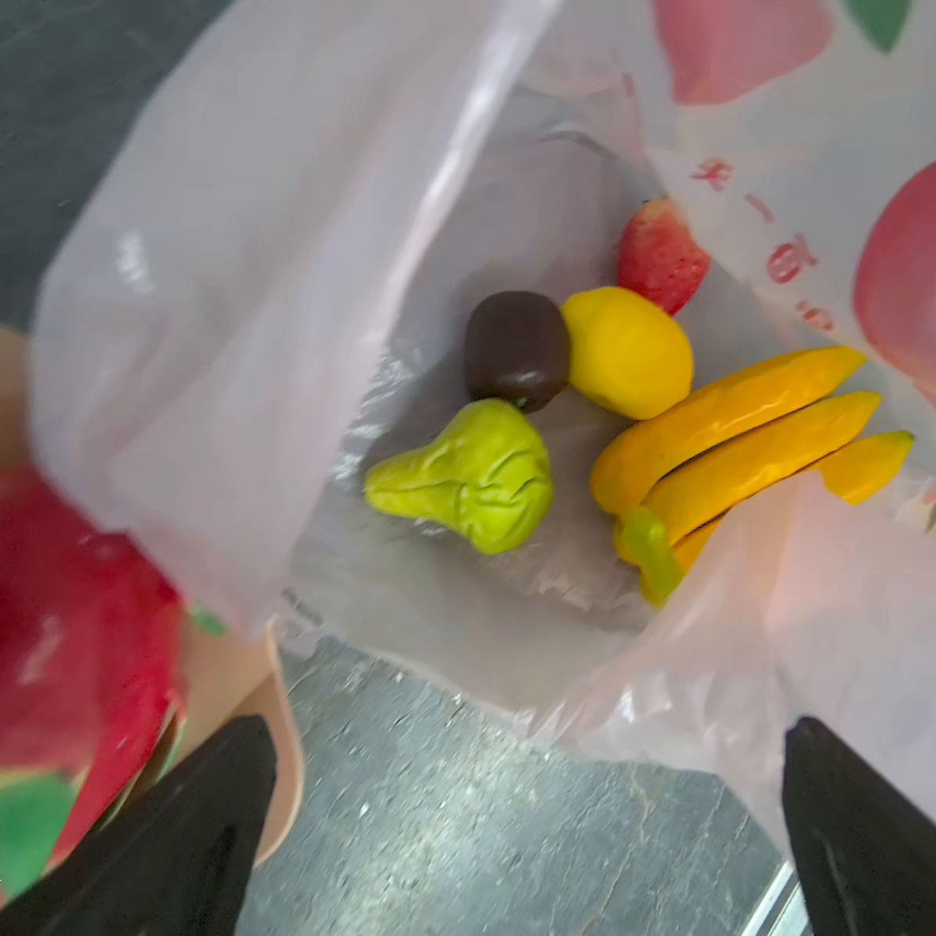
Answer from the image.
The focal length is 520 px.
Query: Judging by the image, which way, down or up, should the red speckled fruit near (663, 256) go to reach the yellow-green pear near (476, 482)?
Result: down
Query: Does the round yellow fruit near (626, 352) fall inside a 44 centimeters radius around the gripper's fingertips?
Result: yes
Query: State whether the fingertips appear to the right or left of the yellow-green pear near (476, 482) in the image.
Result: right
